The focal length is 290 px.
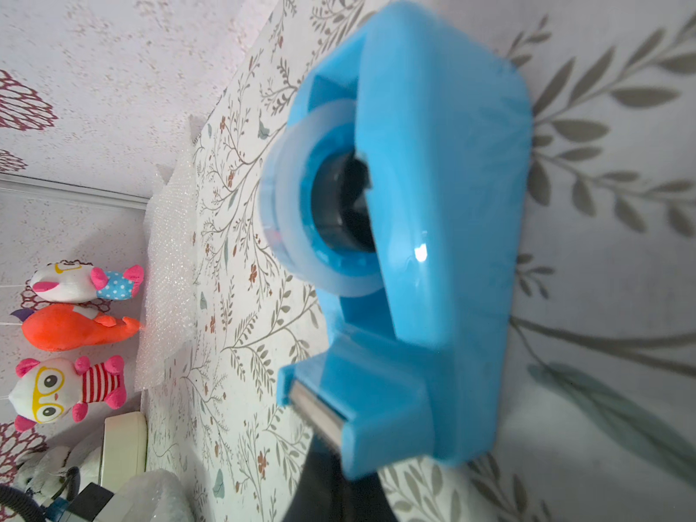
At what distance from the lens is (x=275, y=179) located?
6.6 cm

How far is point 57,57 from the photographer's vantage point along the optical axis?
0.317 metres

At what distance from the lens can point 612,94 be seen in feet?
0.210

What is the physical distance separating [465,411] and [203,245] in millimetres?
338

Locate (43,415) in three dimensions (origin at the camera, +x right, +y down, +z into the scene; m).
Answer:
(-0.647, 0.305, 0.602)

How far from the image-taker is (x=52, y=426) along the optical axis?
678 millimetres

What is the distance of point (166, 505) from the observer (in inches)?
10.54

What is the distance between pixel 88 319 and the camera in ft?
2.179

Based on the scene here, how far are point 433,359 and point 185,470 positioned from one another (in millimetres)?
392

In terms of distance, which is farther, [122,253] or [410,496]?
[122,253]

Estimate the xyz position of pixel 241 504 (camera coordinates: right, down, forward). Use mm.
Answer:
(-75, 159, 204)

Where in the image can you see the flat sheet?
[169,271]

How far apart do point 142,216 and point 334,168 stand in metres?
0.955

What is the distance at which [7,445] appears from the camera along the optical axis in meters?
0.635

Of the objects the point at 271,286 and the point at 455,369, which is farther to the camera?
the point at 271,286

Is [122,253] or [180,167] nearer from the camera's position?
[180,167]

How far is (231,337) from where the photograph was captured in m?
0.240

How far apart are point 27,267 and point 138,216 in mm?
253

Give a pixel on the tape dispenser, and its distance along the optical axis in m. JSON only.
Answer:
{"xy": [422, 225], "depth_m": 0.056}
